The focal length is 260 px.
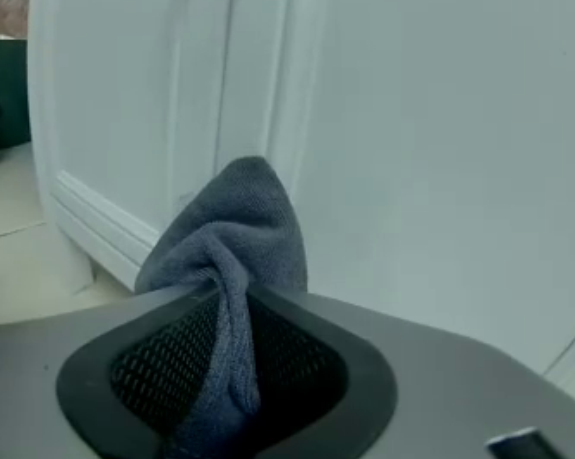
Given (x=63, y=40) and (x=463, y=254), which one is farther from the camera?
(x=63, y=40)

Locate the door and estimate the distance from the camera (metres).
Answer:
[461,52], 0.085 metres

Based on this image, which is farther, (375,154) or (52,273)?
(52,273)

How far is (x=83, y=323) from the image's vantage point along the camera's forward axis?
63 mm

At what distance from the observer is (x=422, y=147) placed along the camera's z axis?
110 mm

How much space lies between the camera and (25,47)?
0.595 metres

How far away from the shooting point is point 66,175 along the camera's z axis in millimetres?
248

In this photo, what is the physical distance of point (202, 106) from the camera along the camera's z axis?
13.7 cm

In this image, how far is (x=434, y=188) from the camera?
11.7 centimetres

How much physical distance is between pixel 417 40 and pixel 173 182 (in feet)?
0.558

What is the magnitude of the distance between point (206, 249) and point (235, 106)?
7.9 centimetres

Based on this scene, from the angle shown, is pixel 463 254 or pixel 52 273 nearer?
pixel 463 254

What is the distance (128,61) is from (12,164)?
109.7 cm

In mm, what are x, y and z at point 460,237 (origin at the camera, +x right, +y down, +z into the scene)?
(83, 8, 123)

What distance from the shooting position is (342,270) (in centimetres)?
15.4

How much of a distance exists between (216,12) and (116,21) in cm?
10.7

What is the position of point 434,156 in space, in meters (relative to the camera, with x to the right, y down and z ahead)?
(0.067, -0.029, 0.110)

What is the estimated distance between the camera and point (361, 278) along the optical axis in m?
0.152

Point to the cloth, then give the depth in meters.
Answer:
[232,244], 0.115 meters
